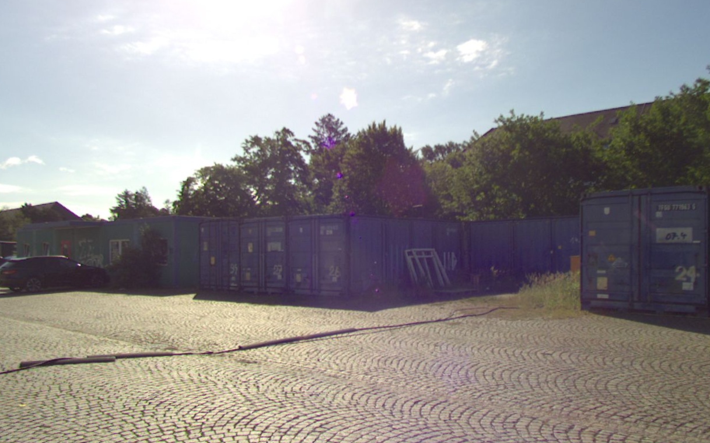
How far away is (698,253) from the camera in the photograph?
11481 mm

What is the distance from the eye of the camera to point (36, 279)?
77.8 feet

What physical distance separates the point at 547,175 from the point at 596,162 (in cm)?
370

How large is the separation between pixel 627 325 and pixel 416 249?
33.3 ft

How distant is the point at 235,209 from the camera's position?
55.8 metres

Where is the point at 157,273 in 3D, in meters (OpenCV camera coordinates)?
(-8.49, 2.16, 24.95)

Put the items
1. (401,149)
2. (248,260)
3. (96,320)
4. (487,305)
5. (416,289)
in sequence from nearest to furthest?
(96,320), (487,305), (416,289), (248,260), (401,149)

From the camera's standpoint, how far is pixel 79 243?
2927 cm

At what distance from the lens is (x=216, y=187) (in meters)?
58.0

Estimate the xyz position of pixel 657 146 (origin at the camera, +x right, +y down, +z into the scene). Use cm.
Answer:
(1684, -408, 3247)

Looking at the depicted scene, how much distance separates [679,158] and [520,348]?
86.6 feet

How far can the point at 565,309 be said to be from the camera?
43.0 feet

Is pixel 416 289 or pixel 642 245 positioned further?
pixel 416 289

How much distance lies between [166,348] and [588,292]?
8.91 meters

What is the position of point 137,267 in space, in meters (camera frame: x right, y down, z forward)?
(-9.47, 1.99, 25.40)

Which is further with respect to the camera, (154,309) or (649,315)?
(154,309)

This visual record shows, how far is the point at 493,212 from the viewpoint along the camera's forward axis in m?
39.8

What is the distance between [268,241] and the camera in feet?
65.2

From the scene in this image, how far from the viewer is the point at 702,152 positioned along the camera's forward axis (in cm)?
3065

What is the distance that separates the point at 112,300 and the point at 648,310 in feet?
53.6

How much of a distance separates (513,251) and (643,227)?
31.3ft

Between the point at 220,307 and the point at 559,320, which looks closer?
the point at 559,320

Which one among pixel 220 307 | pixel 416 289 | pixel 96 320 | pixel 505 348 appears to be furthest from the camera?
pixel 416 289
